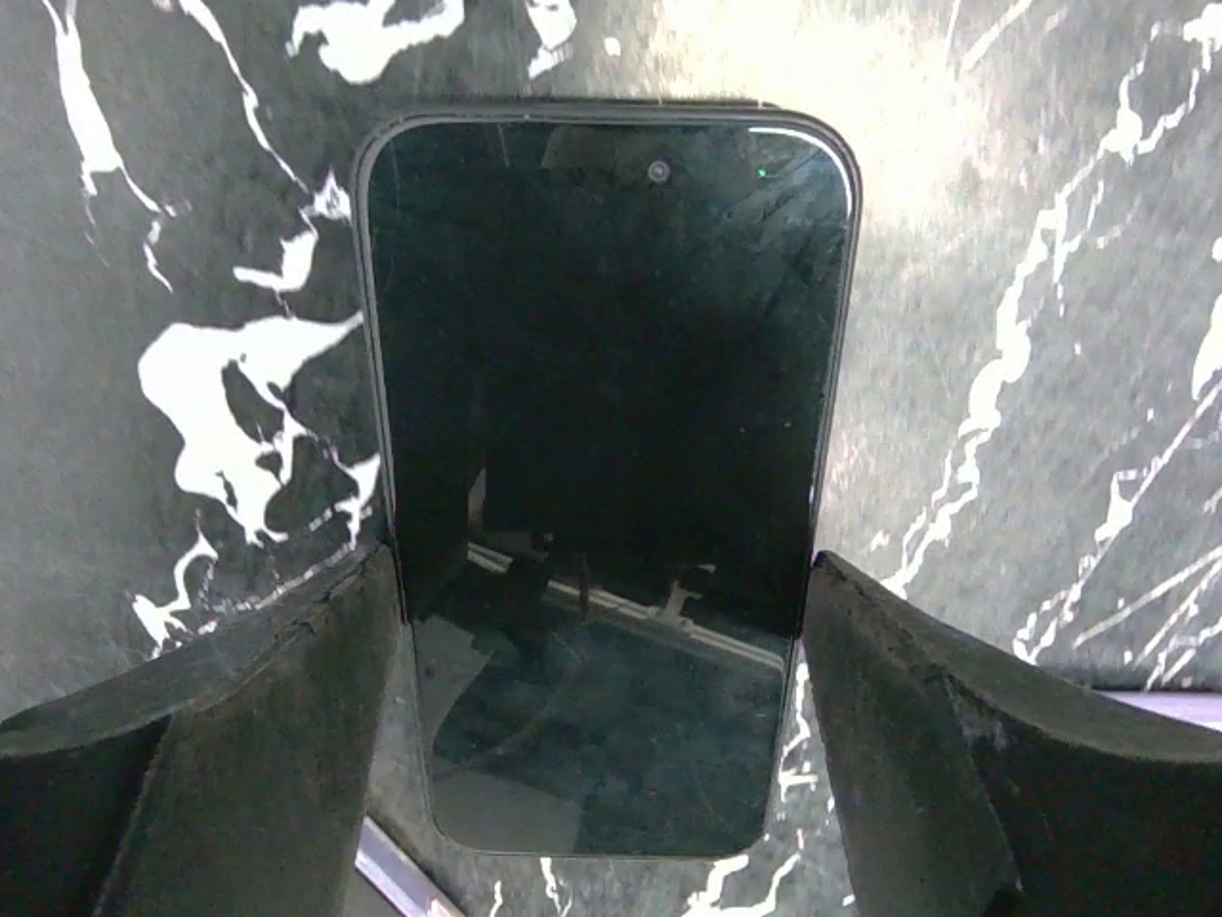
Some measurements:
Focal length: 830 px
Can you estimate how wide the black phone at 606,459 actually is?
6.8 cm
